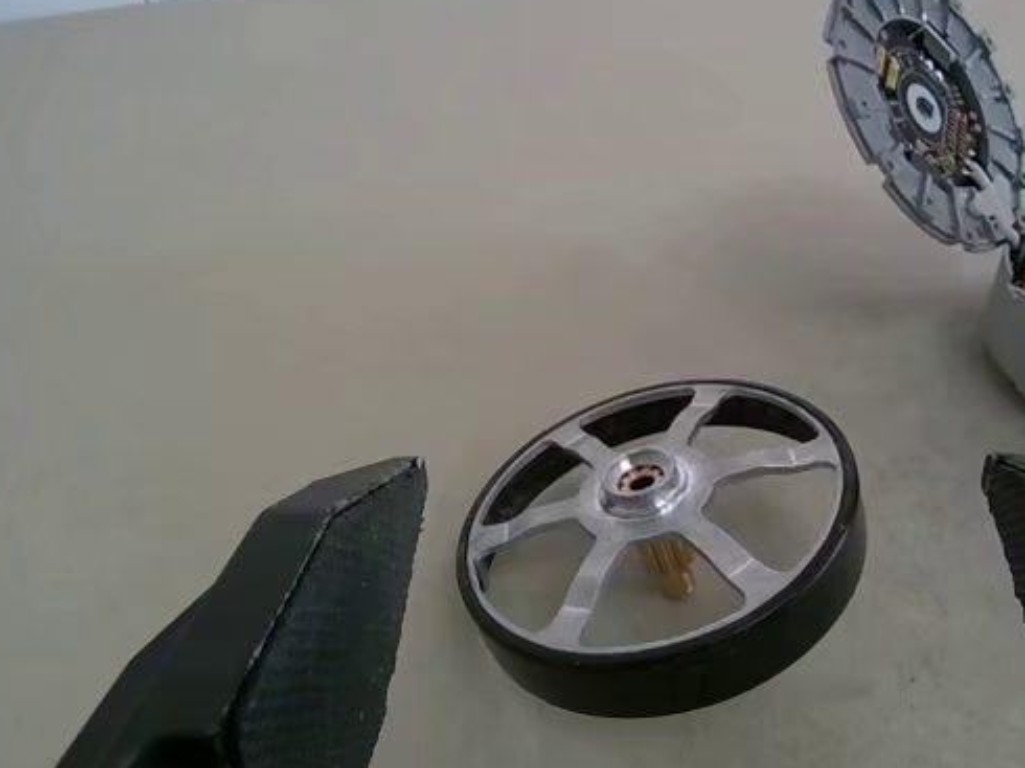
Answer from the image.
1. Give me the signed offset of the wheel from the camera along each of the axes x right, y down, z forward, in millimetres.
(7, 13, 169)
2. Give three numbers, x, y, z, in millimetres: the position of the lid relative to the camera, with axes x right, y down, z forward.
(88, -92, 235)
